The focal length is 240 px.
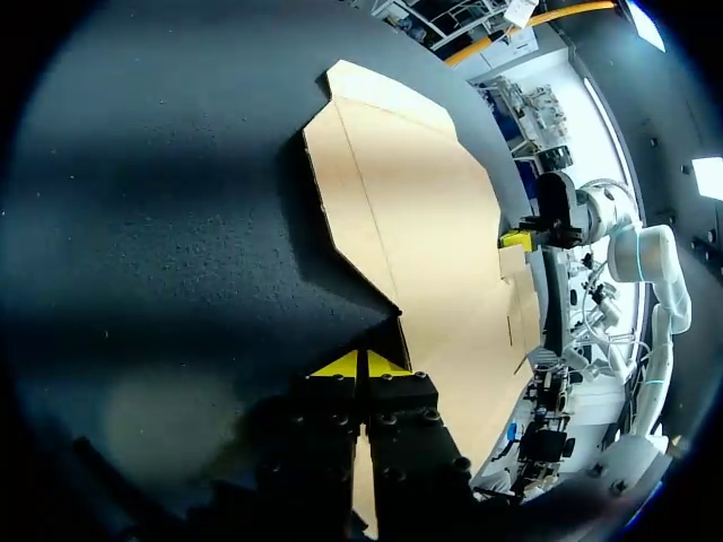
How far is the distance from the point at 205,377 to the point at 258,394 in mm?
22

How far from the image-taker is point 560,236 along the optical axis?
24.9 centimetres

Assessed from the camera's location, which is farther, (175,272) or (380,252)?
(380,252)

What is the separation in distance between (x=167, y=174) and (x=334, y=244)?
80 millimetres

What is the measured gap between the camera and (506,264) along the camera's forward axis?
24.7 centimetres

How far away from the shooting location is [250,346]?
0.078 m

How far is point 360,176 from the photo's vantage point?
0.125m

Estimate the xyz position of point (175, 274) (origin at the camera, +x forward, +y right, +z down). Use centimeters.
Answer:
(6.5, -6.6, 0.3)

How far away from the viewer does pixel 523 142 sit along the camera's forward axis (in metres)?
2.982

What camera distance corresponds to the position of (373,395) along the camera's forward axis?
6.9 centimetres

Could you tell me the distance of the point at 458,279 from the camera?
17.6 centimetres

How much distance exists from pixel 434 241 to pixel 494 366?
15.8 centimetres

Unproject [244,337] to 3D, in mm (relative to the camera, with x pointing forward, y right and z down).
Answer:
(78, -44, 27)

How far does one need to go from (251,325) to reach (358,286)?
0.055 meters

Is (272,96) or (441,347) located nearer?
(272,96)

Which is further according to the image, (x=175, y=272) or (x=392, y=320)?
(x=392, y=320)

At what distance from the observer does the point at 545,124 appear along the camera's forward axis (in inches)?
110.59

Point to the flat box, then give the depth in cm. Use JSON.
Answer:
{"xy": [429, 226], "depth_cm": 16.0}
